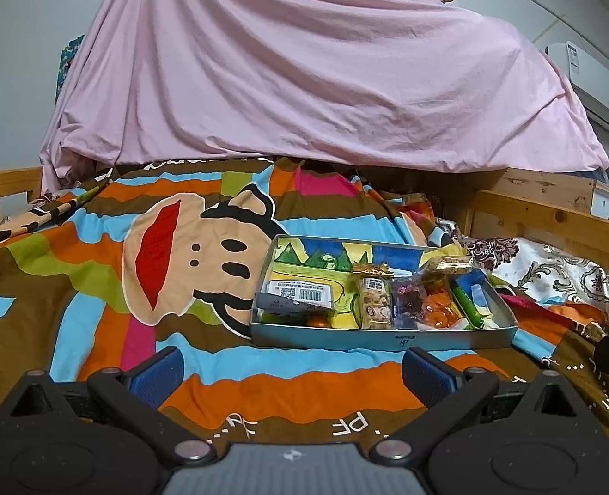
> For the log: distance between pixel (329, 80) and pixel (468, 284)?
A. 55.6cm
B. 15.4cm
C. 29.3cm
A. 55.6cm
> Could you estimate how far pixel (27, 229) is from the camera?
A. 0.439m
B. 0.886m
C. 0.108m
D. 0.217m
A. 0.439m
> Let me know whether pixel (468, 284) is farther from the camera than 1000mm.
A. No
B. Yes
A. No
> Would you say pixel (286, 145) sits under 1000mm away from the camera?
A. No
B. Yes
B. Yes
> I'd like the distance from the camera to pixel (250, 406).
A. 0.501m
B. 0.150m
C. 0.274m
C. 0.274m
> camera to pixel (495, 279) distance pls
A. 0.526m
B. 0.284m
A. 0.526m
